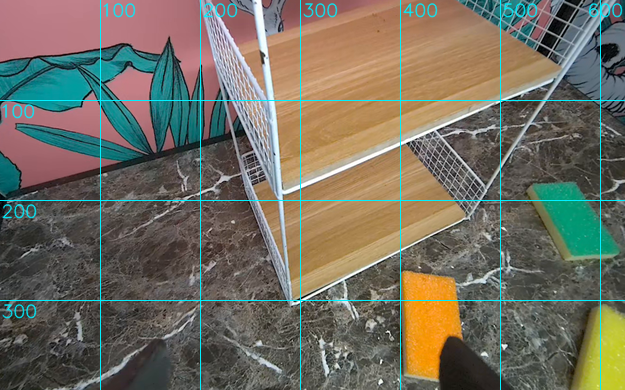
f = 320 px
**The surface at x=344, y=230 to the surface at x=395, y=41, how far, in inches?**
10.1 inches.

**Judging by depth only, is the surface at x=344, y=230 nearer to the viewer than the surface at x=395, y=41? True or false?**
False.

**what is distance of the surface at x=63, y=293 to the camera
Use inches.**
17.6 inches.

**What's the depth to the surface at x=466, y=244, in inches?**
19.4 inches.

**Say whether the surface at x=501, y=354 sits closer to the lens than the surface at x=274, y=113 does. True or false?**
False.

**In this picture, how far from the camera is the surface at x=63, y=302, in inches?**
17.4 inches.

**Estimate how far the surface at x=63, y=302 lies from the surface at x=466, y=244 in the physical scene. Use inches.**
22.9 inches.

